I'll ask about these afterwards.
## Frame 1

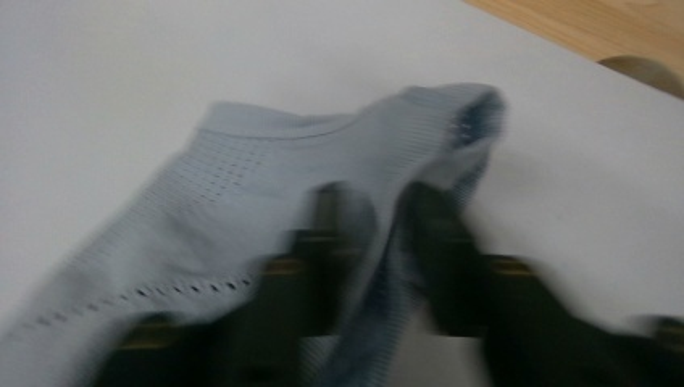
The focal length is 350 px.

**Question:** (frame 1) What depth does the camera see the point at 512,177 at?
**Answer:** 154 mm

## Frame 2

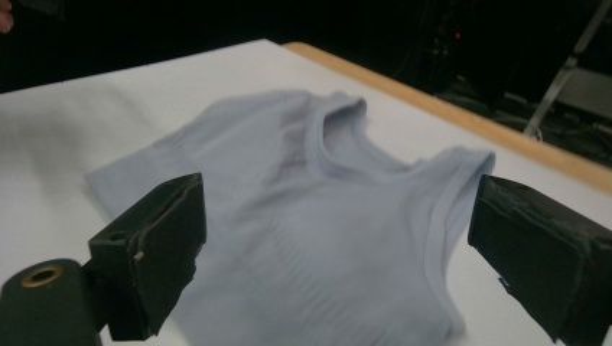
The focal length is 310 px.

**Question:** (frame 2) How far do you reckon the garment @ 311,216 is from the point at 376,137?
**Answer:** 182 mm

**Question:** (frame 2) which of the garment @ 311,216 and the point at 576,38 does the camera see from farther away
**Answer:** The point at 576,38

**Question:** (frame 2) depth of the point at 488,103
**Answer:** 1645 mm

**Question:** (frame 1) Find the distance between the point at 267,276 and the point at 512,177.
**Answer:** 127 mm

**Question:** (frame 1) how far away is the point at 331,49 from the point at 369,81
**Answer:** 31 mm

